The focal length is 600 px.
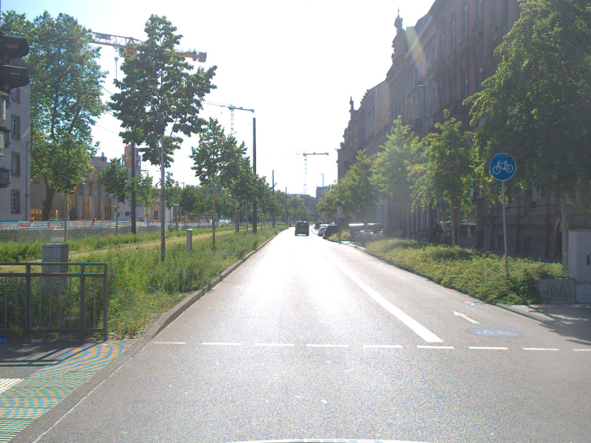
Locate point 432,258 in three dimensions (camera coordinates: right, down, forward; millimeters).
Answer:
(4791, 1221, 20824)

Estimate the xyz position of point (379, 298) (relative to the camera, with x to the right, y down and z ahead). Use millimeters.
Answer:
(1841, 1601, 13042)

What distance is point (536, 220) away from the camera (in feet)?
85.0

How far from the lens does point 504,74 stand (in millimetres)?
14040

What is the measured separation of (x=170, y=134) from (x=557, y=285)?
9648 millimetres

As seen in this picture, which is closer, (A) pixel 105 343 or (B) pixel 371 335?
(A) pixel 105 343

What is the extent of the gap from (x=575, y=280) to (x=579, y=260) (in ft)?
1.36

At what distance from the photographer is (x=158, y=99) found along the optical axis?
14.6m

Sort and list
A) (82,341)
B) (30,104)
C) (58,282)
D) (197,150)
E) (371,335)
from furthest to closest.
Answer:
(30,104)
(197,150)
(58,282)
(371,335)
(82,341)

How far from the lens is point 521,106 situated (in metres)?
14.2

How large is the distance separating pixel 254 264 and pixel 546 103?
12.3 m

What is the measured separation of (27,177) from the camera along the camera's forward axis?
5526cm

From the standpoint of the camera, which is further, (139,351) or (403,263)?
(403,263)

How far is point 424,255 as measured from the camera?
73.7 feet

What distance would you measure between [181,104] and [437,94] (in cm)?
3376

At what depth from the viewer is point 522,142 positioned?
44.5ft

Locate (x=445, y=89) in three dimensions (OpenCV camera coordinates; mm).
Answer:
(10796, -9016, 42644)

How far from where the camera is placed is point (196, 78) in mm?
14451

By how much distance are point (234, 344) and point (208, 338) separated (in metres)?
0.50

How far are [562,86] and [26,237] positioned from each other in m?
25.7

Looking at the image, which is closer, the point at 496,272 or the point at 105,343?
the point at 105,343

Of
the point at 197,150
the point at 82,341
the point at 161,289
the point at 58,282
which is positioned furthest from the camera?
the point at 197,150

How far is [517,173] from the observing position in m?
13.3
